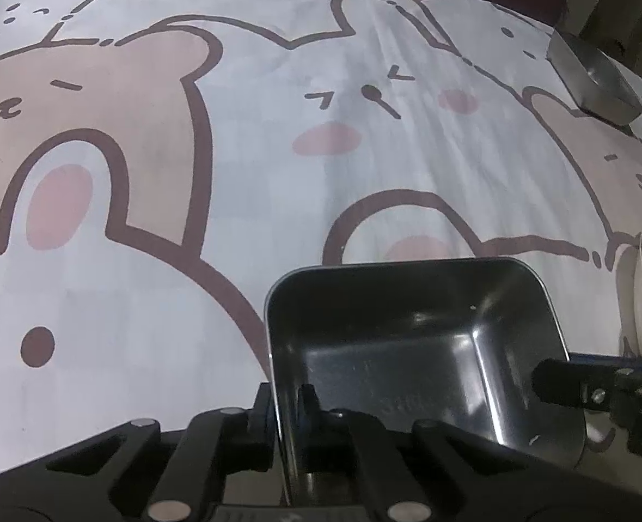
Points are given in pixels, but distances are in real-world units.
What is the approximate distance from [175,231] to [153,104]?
0.113m

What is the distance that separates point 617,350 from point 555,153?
0.602 ft

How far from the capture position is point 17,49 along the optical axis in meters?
0.280

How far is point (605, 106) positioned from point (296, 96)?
1.202 feet

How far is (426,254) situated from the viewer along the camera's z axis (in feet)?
0.771

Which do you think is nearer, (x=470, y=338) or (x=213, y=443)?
(x=213, y=443)

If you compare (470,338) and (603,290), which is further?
(603,290)

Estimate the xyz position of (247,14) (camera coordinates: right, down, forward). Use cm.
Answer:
(-6.5, -24.0, 33.9)

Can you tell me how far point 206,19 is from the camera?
32.6 centimetres

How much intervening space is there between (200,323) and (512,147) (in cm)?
27.9

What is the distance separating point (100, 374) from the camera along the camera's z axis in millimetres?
169

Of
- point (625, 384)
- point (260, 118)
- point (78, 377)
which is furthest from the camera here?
point (260, 118)

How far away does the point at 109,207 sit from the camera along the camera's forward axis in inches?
8.35

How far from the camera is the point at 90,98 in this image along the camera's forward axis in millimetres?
254

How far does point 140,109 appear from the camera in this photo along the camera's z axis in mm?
254

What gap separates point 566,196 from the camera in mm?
295

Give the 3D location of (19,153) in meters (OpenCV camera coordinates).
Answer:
(-0.207, -0.081, 0.220)

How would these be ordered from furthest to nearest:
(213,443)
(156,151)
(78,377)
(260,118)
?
1. (260,118)
2. (156,151)
3. (78,377)
4. (213,443)

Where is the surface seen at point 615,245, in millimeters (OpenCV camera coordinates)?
(254, -20, 284)

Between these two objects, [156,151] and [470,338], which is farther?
[156,151]

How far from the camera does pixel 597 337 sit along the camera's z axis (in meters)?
0.234

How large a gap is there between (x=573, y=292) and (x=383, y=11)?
341mm

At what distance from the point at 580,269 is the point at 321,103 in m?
0.226
